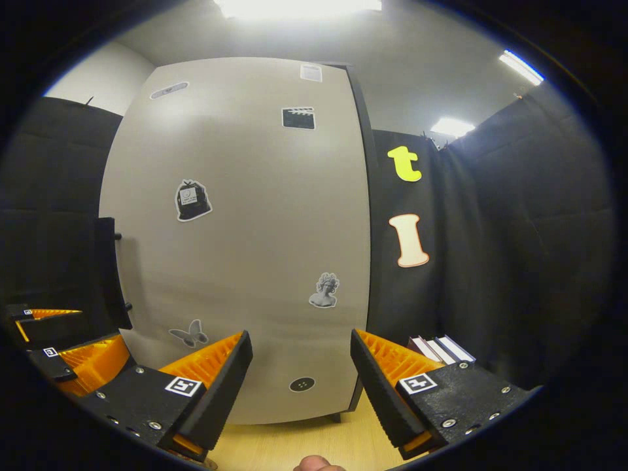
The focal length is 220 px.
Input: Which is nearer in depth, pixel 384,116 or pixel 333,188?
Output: Pixel 333,188 is closer to the camera.
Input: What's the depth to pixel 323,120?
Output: Estimated at 268 millimetres.
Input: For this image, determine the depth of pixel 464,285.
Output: Pixel 464,285 sits about 779 millimetres away.
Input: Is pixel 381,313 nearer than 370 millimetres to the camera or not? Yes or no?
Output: no
